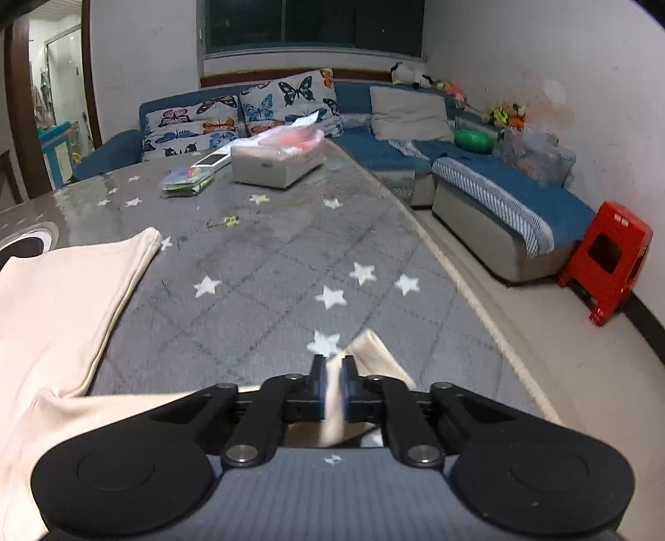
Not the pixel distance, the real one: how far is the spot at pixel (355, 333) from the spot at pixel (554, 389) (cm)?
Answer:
around 15.3 cm
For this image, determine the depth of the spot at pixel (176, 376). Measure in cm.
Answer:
around 17.3 cm
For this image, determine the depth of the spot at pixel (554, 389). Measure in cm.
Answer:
around 17.0 cm
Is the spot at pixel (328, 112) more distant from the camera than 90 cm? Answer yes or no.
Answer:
yes
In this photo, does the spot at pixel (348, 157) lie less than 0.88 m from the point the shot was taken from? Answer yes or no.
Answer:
yes
